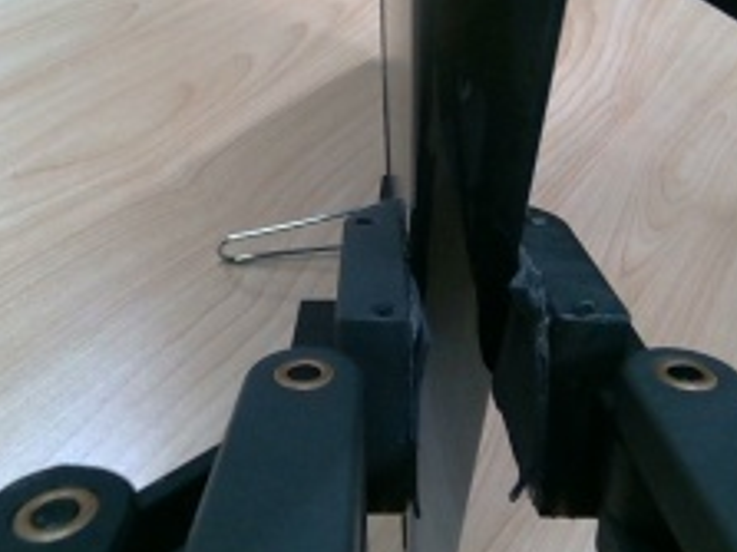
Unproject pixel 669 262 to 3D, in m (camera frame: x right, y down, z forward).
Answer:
(0.157, -0.007, 0.372)

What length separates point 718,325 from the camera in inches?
13.96

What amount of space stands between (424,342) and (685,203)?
1.179 feet

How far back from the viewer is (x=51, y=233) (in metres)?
0.280

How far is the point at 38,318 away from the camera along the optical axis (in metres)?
0.258

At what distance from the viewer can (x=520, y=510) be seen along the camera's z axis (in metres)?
0.267

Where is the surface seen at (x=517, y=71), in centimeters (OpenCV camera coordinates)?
(1.5, -2.1, 7.3)

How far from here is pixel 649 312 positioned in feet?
1.138

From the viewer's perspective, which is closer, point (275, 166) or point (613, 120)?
point (275, 166)

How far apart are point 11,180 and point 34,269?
4.6 centimetres

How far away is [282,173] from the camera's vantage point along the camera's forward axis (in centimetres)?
33.3

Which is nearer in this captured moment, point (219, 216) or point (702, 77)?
point (219, 216)

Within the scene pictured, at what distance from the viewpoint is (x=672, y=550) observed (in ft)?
0.231

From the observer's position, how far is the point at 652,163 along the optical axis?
420 millimetres

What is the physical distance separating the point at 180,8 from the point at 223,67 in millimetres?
51

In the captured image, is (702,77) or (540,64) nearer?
(540,64)

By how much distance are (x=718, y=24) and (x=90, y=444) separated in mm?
550
